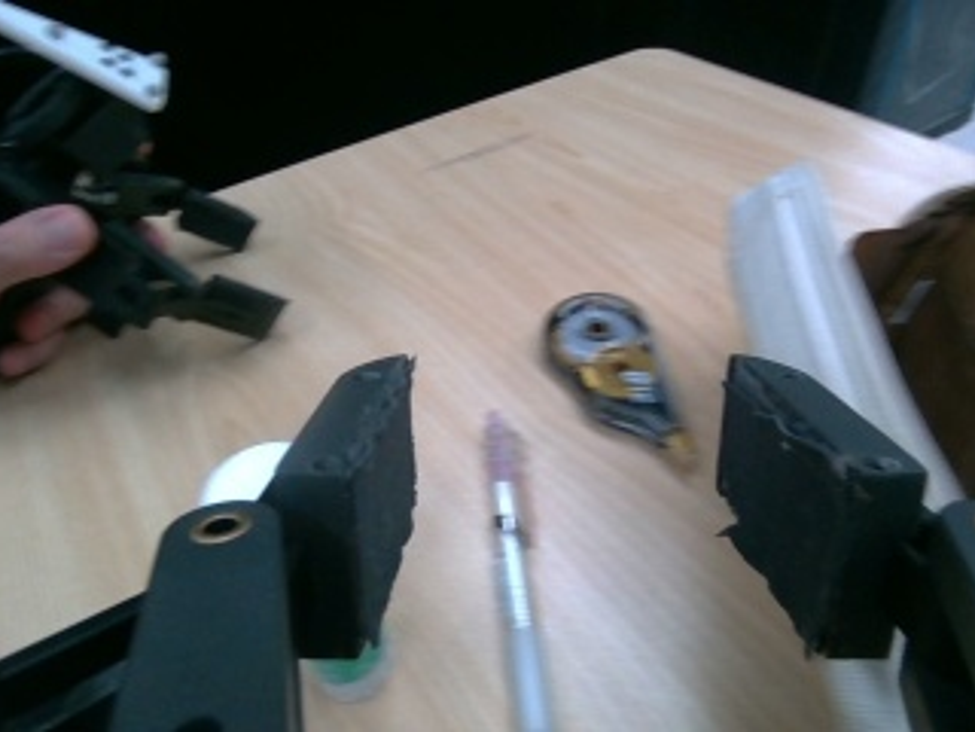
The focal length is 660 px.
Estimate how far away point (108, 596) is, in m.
0.23
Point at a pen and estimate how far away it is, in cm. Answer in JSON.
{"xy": [516, 574], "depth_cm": 22.9}
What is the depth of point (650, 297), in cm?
33.9
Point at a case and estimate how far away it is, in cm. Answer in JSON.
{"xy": [805, 288], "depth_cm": 16.9}
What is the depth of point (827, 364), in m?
0.15
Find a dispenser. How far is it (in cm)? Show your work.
Position in the image: (616, 370)
Endpoints: (582, 396), (659, 366)
Apparent size = sqrt((659 - 582)^2 + (396 - 366)^2) = 83 px
Real size ≈ 3.6 cm
Distance from the camera = focal length * real size / apparent size = 660 * 3.6 / 83 = 28.6 cm
